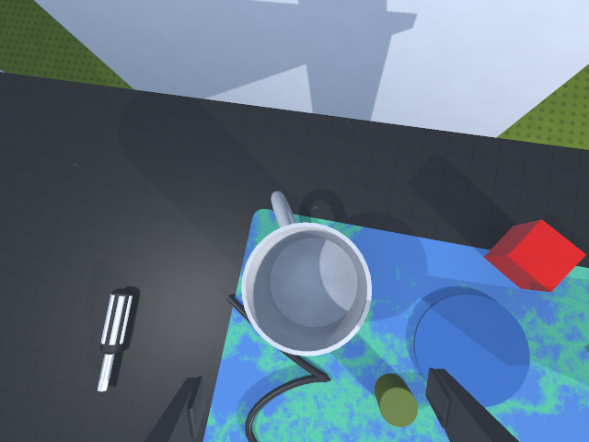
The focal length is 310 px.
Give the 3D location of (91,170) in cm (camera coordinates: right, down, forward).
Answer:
(-22.8, -5.6, 35.0)

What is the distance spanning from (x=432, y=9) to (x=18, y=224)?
2.244 ft

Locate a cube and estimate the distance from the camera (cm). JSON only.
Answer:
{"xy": [535, 256], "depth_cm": 24.4}

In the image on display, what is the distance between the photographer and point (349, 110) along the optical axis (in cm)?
93.3

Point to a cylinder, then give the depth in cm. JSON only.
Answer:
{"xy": [396, 401], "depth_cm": 24.7}

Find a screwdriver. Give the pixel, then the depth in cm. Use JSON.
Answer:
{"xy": [113, 331], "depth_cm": 30.0}

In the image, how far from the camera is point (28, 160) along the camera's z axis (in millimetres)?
362

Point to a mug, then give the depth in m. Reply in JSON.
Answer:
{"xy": [306, 285], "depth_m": 0.298}

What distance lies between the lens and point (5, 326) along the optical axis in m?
0.335

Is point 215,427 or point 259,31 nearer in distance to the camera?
point 215,427

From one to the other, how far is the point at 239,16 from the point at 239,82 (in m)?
0.262

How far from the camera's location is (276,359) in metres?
0.295

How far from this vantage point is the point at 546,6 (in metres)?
0.489

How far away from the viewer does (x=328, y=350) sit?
0.676 feet

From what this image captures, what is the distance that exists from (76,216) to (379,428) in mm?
374

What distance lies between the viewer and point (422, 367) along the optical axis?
27.5cm

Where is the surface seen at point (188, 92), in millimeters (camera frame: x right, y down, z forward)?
(-351, -424, 1028)

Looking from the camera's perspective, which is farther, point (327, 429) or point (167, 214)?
point (167, 214)

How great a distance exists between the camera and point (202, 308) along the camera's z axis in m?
0.311

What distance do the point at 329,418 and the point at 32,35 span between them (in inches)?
81.96

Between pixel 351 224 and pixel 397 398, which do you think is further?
pixel 351 224

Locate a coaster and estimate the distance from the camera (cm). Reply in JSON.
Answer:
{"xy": [474, 346], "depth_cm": 27.2}
